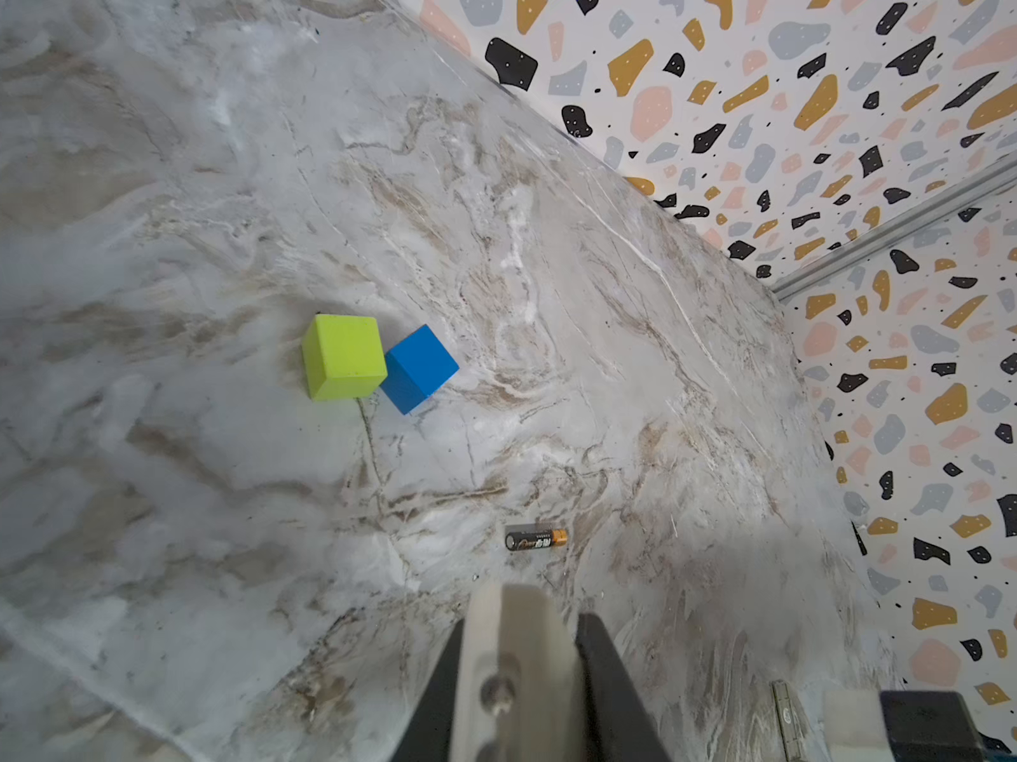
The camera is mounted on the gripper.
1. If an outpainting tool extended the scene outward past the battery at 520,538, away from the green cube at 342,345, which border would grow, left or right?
right
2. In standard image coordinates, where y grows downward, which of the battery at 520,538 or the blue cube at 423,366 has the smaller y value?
the blue cube
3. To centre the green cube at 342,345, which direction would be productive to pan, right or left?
left
